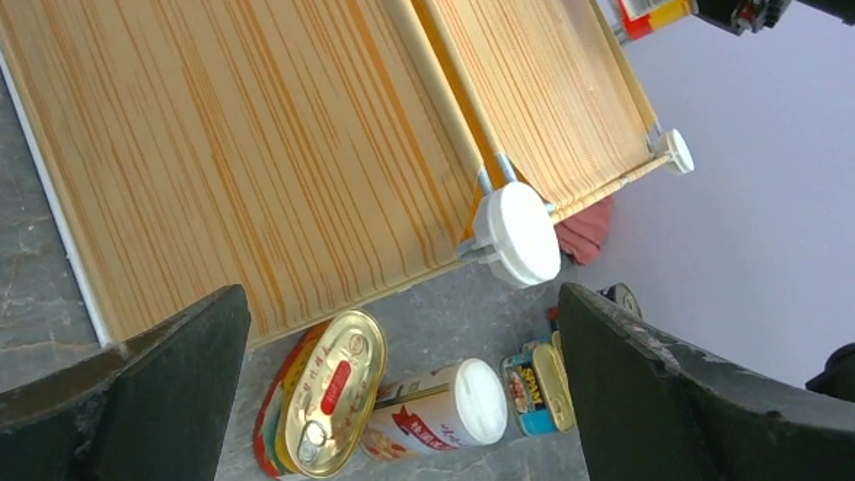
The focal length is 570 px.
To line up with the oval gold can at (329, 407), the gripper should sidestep left.
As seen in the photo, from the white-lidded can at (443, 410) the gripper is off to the left.
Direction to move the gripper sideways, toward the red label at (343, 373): left.
